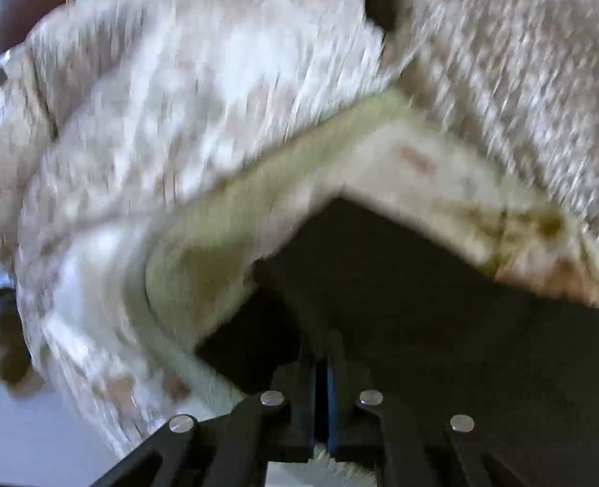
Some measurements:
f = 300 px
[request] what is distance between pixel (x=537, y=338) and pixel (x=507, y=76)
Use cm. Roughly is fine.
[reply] 43 cm
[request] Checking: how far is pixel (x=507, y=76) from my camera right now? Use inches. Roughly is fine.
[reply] 13 in
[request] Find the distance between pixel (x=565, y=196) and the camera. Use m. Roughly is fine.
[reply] 0.36 m
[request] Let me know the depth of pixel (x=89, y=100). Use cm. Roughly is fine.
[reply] 15 cm
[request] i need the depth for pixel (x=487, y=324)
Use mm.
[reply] 152 mm
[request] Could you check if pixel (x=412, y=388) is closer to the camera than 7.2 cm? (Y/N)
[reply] N
